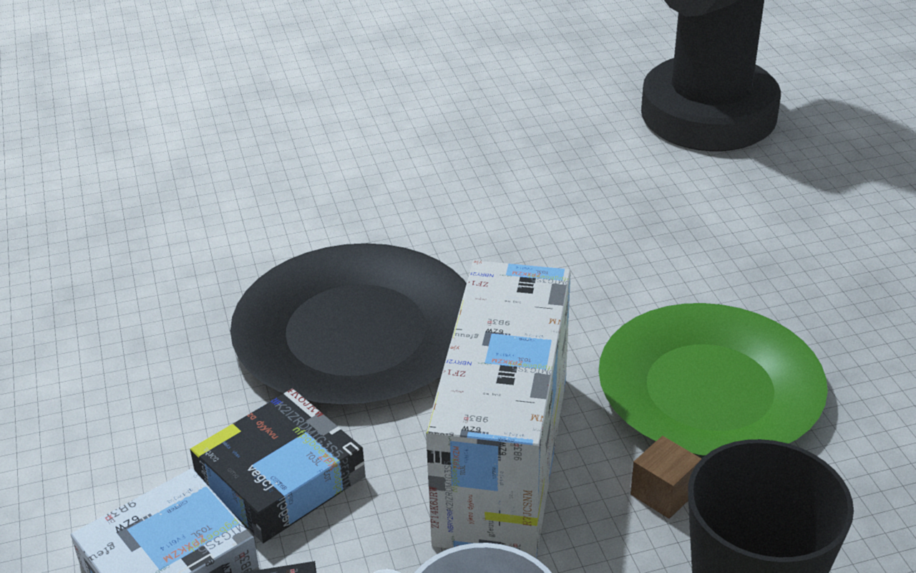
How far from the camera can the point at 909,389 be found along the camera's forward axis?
36.83 inches

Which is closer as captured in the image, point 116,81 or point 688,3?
point 688,3

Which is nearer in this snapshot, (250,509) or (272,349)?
(250,509)

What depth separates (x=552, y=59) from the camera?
4.324 ft

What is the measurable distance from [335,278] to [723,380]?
0.313 metres

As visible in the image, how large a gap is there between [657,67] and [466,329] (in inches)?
19.39

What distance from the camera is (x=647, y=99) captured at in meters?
1.197

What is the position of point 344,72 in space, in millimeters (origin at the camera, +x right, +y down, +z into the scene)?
(-113, -213, 1306)

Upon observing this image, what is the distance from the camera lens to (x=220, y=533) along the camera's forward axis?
2.645ft

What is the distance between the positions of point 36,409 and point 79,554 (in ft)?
0.527

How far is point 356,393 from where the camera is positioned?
92.5 centimetres

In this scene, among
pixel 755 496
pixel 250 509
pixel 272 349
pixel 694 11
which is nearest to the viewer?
pixel 755 496

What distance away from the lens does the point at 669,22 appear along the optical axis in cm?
137.5

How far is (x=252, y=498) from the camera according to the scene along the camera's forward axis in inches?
32.56

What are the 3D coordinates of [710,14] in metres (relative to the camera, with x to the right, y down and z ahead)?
(0.218, -0.234, 1.124)

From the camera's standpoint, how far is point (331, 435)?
0.869m

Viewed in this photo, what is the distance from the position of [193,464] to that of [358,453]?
0.112m
